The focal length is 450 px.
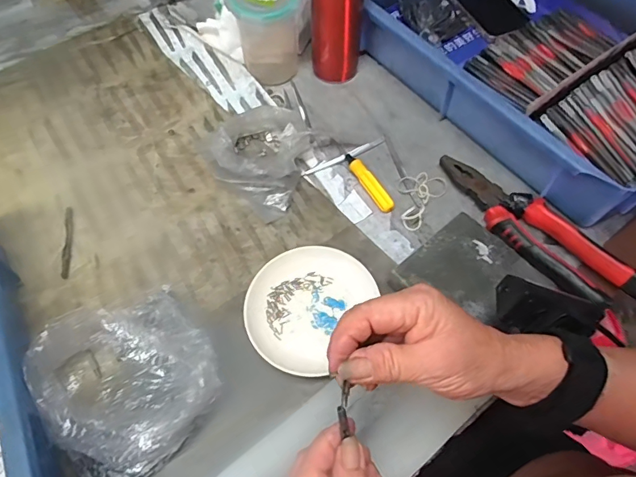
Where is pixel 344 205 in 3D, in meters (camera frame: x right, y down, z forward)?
(0.029, -0.035, 0.473)

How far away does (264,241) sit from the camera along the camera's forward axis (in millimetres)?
455

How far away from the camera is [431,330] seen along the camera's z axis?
9.86 inches

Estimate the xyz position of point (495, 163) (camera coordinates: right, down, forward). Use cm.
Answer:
(20.4, -8.5, 50.7)

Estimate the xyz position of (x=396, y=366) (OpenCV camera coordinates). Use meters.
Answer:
(0.044, 0.072, 0.248)

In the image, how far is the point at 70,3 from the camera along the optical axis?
26.02 inches

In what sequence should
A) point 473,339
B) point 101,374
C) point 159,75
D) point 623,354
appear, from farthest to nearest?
point 159,75, point 101,374, point 623,354, point 473,339

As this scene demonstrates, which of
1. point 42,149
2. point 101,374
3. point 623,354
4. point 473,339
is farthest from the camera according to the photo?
point 42,149

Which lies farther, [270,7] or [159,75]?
[159,75]

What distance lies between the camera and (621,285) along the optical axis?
405 millimetres

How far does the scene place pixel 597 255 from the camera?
1.362 ft

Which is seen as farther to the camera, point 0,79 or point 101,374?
point 0,79

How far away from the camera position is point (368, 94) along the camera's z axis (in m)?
0.563

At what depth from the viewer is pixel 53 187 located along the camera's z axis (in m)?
0.489

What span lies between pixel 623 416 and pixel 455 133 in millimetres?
343

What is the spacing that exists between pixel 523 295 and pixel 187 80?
0.473 m

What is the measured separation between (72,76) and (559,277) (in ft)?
1.983

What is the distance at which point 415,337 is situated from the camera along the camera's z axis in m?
0.253

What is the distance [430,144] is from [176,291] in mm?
325

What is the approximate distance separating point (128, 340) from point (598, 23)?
68.2 cm

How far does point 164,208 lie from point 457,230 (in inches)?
11.77

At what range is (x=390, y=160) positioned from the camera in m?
0.507

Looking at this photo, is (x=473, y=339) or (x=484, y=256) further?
(x=484, y=256)
